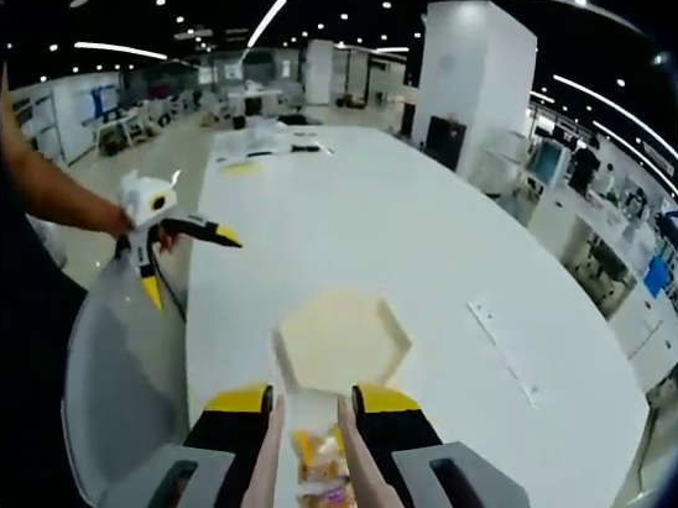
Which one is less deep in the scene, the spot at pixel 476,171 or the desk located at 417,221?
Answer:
The desk located at 417,221.
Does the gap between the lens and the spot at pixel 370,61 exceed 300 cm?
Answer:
Yes.
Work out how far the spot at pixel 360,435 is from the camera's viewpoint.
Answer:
6.9 cm.
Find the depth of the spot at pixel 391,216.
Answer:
79.5 cm.
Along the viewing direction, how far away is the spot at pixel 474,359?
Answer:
43.0 cm.
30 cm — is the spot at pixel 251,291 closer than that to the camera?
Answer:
No.
